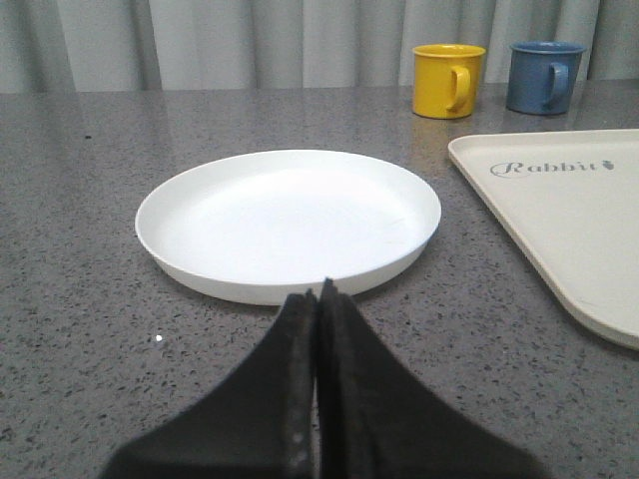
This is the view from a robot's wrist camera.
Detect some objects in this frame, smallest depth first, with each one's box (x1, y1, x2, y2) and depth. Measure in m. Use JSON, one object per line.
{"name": "beige cutting board", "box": [448, 130, 639, 349], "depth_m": 0.344}
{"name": "yellow mug", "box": [412, 44, 485, 119], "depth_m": 0.523}
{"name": "blue mug", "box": [506, 41, 586, 115], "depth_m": 0.534}

